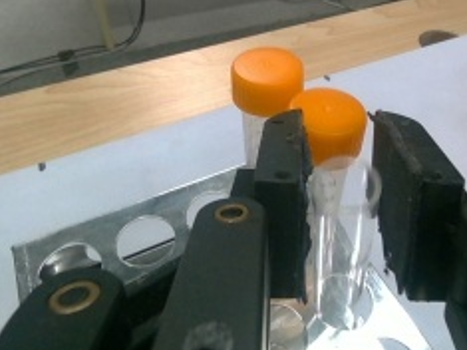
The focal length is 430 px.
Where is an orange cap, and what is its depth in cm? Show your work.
Position in the image: (267, 70)
Opposite edges: (231, 82), (303, 82)
Apparent size = 303 − 231 = 72 px
True size ≈ 1.8 cm
Distance = focal length × true size ÷ apparent size = 430 × 1.8 ÷ 72 = 10.8 cm
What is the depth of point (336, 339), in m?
0.106
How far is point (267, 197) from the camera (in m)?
0.078
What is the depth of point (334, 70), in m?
0.369
